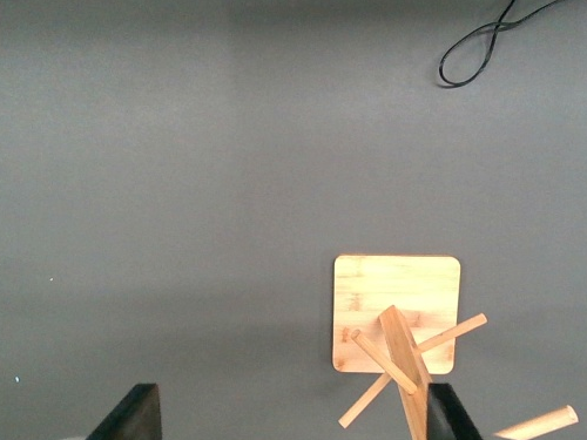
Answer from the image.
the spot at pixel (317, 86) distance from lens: 55.7 centimeters
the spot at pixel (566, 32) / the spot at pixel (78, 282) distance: 68.9 centimeters
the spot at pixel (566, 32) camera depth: 52.5 centimeters
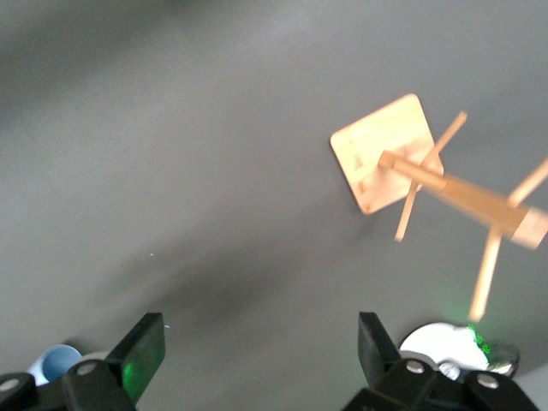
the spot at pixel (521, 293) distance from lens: 68.4 centimeters
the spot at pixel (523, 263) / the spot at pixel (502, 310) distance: 11.2 centimeters
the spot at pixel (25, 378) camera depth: 10.0 centimeters
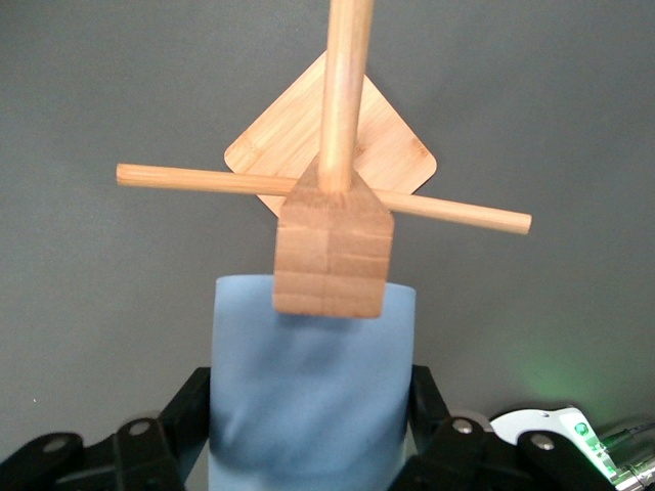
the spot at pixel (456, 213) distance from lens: 18.2 centimeters
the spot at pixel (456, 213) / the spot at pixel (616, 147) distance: 34.6 centimeters
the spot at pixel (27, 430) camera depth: 49.1 centimeters
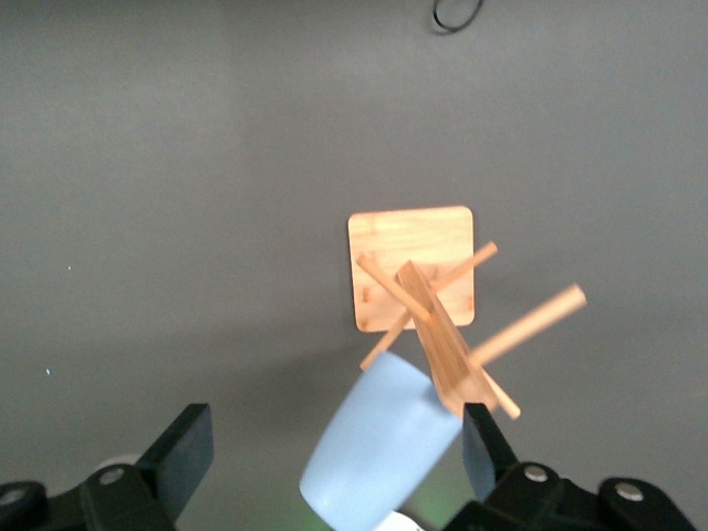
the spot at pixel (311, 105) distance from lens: 52.7 centimeters
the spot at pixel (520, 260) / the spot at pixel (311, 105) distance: 33.7 centimeters
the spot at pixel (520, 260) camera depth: 57.0 centimeters
